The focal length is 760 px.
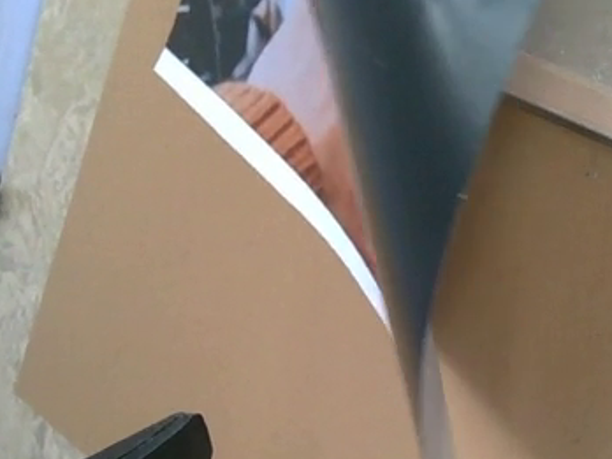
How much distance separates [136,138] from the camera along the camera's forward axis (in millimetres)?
503

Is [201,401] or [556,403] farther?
[201,401]

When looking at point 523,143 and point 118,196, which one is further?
point 118,196

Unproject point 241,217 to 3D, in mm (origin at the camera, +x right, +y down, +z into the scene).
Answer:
(-34, -6, 444)

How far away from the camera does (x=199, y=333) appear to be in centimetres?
45.8

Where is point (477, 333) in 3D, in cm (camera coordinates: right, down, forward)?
(8.1, 4.8, 34.6)

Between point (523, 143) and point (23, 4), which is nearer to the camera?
point (523, 143)

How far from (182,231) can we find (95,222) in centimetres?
7.8

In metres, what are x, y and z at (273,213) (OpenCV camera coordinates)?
(-0.016, -0.008, 0.429)

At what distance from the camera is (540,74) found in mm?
338

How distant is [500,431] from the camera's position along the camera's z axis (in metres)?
0.335

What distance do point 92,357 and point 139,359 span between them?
0.044 m

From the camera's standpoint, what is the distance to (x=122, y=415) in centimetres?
49.5

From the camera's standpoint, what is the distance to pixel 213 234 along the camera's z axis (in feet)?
1.497

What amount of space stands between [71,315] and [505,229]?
31.4 centimetres

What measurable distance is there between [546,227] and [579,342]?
2.11 inches

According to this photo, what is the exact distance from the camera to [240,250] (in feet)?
1.452

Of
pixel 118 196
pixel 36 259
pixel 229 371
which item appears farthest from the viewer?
pixel 36 259

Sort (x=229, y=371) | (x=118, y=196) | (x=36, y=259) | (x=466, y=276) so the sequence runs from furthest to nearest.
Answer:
(x=36, y=259), (x=118, y=196), (x=229, y=371), (x=466, y=276)

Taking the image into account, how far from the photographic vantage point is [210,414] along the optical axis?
450 mm

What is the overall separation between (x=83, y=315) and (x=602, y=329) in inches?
13.54

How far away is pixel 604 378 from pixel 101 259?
13.12 inches

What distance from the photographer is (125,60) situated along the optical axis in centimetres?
51.3
